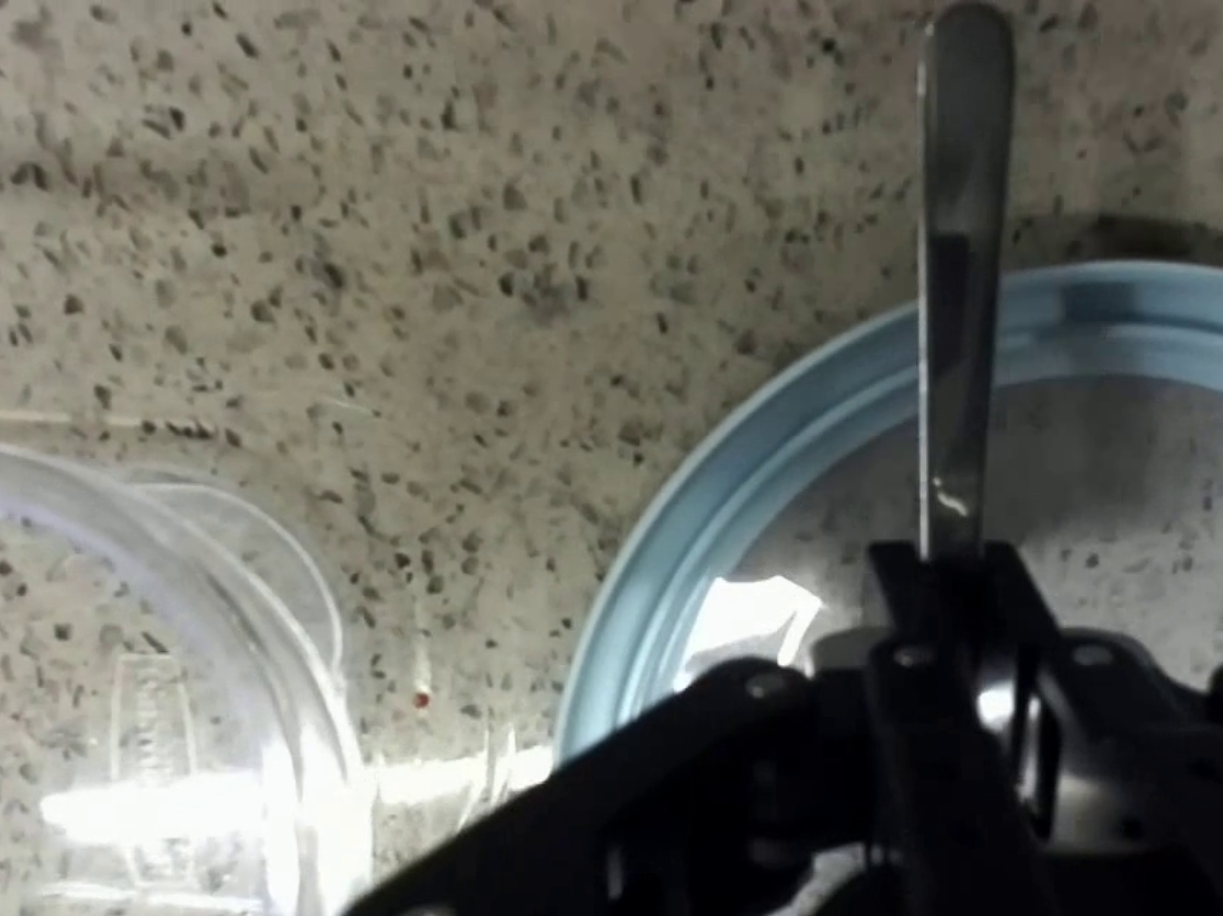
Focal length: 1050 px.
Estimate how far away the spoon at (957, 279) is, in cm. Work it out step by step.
True size ≈ 1.1 cm
Edges: (921, 279), (998, 279)
Apparent size = 998 − 921 = 77 px
Depth = focal length × true size / apparent size = 1050 × 1.1 / 77 = 15.0 cm
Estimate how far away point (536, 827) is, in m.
0.097
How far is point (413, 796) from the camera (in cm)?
18.9
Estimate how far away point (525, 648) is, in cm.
18.6
